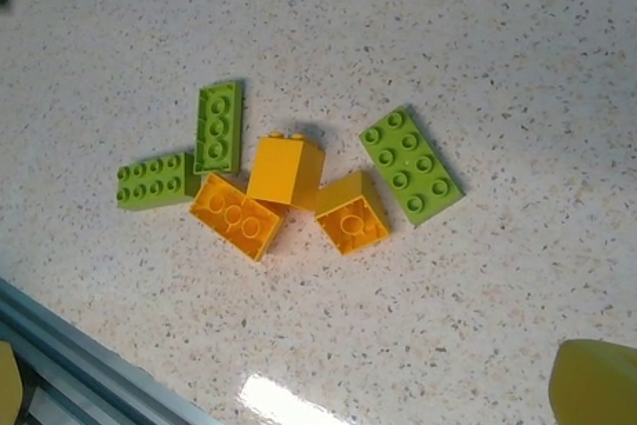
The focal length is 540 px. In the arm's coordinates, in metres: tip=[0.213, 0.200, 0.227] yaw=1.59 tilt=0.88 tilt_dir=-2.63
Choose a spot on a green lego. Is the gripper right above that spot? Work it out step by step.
Green lego: pixel (425, 189)
Going straight down, the gripper lands at: (491, 339)
Gap right in the image ≈ -0.024 m
Gap up in the image ≈ 0.079 m
Image right, in the arm's axes = (cos(yaw), sin(yaw)) = (cos(1.59), sin(1.59)) = (-0.019, 1.000)
Image up, in the arm's axes = (-sin(yaw), cos(yaw)) = (-1.000, -0.019)
Move = gap right * image right + gap up * image up = -0.024 * (-0.019, 1.000) + 0.079 * (-1.000, -0.019) = (-0.079, -0.026) m
Goal = tip + move = (0.213, 0.200) + (-0.079, -0.026) = (0.134, 0.174) m
Length of the move = sqrt((-0.079)^2 + (-0.026)^2) = 0.083 m
Lined up (within 0.02 m)? 0.083 >= 0.02, so no
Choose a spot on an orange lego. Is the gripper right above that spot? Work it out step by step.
Orange lego: pixel (247, 222)
Going straight down, the gripper lands at: (491, 339)
Gap right in the image ≈ -0.134 m
Gap up in the image ≈ 0.071 m
Image right, in the arm's axes = (cos(yaw), sin(yaw)) = (cos(1.59), sin(1.59)) = (-0.019, 1.000)
Image up, in the arm's axes = (-sin(yaw), cos(yaw)) = (-1.000, -0.019)
Move = gap right * image right + gap up * image up = -0.134 * (-0.019, 1.000) + 0.071 * (-1.000, -0.019) = (-0.068, -0.135) m
Goal = tip + move = (0.213, 0.200) + (-0.068, -0.135) = (0.145, 0.065) m
Length of the move = sqrt((-0.068)^2 + (-0.135)^2) = 0.151 m
Lined up (within 0.02 m)? 0.151 >= 0.02, so no
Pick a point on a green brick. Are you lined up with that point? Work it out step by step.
Green brick: pixel (164, 181)
Going straight down, the gripper lands at: (491, 339)
Gap right in the image ≈ -0.203 m
Gap up in the image ≈ 0.107 m
Image right, in the arm's axes = (cos(yaw), sin(yaw)) = (cos(1.59), sin(1.59)) = (-0.019, 1.000)
Image up, in the arm's axes = (-sin(yaw), cos(yaw)) = (-1.000, -0.019)
Move = gap right * image right + gap up * image up = -0.203 * (-0.019, 1.000) + 0.107 * (-1.000, -0.019) = (-0.103, -0.205) m
Goal = tip + move = (0.213, 0.200) + (-0.103, -0.205) = (0.110, -0.005) m
Length of the move = sqrt((-0.103)^2 + (-0.205)^2) = 0.229 m
Lined up (within 0.02 m)? 0.229 >= 0.02, so no
